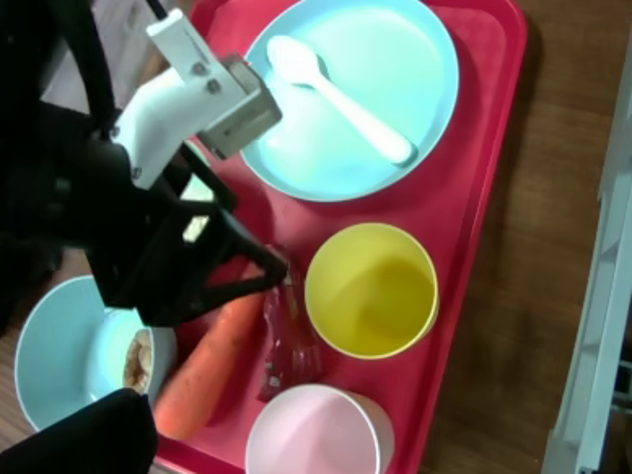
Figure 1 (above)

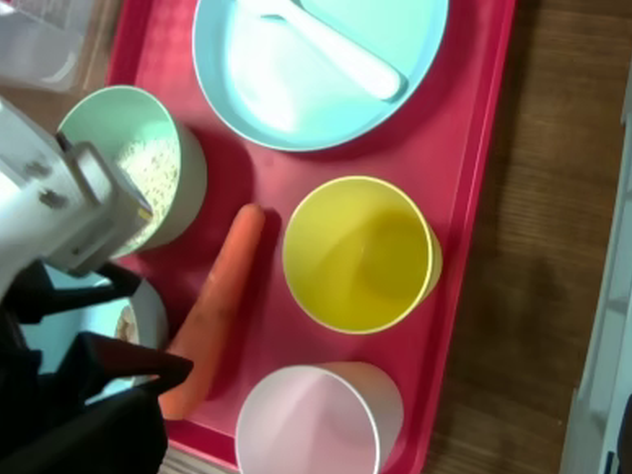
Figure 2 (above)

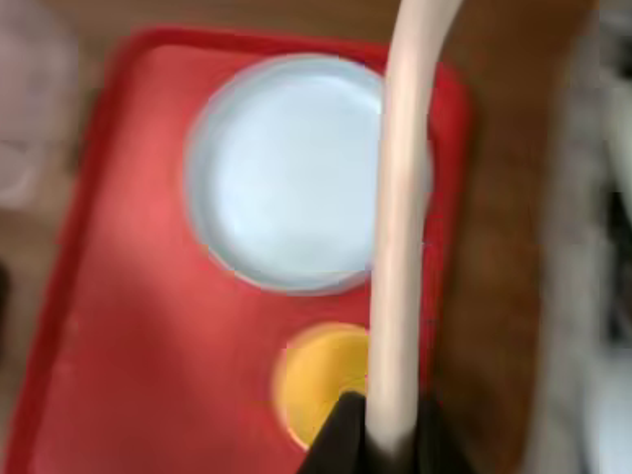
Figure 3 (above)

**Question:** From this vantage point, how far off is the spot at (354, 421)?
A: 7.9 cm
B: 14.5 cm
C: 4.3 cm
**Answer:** A

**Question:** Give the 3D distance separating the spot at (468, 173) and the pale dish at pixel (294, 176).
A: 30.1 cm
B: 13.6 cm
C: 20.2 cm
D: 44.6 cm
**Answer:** B

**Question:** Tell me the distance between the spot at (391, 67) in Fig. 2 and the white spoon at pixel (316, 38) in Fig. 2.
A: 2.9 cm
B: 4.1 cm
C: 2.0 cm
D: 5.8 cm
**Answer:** D

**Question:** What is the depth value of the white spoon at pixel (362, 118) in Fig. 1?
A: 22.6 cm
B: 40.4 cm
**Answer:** B

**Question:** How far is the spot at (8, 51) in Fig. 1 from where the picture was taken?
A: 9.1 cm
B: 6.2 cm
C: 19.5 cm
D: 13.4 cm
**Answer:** C

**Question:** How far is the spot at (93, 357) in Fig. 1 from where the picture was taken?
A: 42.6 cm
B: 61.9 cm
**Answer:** A

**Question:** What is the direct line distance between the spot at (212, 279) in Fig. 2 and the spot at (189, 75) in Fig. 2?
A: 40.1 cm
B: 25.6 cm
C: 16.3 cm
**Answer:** C

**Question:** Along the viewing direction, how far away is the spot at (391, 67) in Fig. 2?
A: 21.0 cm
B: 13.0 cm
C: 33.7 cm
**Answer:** C

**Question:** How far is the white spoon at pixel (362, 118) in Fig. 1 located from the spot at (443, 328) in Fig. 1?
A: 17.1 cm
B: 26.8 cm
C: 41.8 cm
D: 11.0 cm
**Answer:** A

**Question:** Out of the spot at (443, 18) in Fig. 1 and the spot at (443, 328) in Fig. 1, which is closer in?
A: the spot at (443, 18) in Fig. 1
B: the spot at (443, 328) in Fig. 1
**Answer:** B

